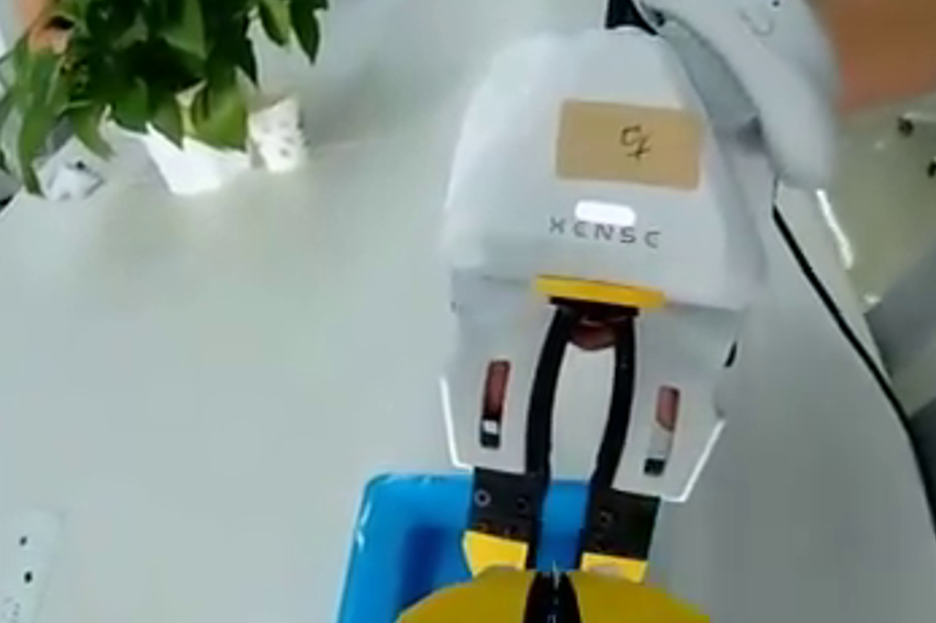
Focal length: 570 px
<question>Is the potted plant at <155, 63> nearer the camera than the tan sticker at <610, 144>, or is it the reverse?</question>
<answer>the tan sticker</answer>
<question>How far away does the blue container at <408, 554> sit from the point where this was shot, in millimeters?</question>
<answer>269 millimeters</answer>
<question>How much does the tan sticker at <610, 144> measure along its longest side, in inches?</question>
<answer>1.0 inches</answer>
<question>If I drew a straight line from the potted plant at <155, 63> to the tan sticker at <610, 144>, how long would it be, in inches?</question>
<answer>20.5 inches</answer>
